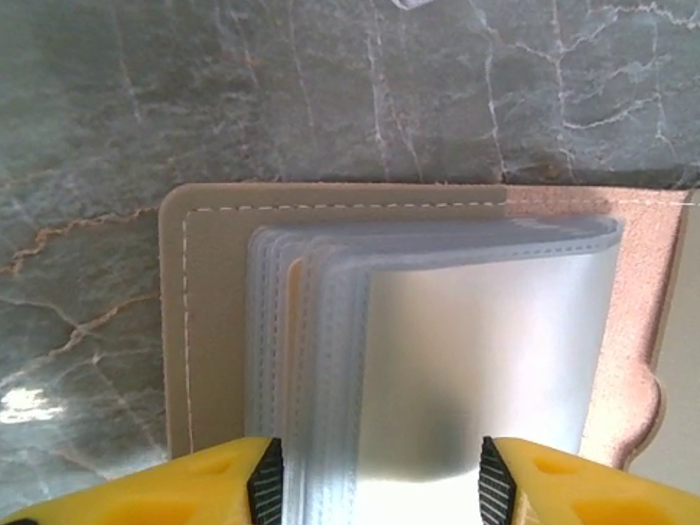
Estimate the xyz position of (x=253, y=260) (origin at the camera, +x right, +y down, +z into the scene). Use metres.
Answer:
(-0.016, 0.000, 0.094)

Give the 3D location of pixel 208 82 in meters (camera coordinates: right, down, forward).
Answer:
(-0.021, -0.027, 0.085)

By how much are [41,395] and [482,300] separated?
73mm

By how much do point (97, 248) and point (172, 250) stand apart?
11 mm

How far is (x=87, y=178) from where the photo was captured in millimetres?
84

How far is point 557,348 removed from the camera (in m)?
0.10

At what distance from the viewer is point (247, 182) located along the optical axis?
91 millimetres

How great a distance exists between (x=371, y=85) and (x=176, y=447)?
0.07 m

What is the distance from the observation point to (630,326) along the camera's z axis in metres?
0.12

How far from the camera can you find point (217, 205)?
3.57 inches

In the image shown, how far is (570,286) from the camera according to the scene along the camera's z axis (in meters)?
0.10

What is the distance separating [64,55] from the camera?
0.08 m

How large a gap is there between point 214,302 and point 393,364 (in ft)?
0.10

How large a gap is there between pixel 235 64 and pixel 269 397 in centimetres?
5.4

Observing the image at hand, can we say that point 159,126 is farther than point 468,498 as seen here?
No

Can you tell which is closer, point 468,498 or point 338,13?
point 338,13

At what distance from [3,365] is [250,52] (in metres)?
0.06

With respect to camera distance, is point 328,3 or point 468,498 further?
point 468,498

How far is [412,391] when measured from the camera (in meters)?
0.10

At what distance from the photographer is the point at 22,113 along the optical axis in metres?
0.08

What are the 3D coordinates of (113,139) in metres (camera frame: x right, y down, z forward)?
(-0.034, -0.018, 0.083)
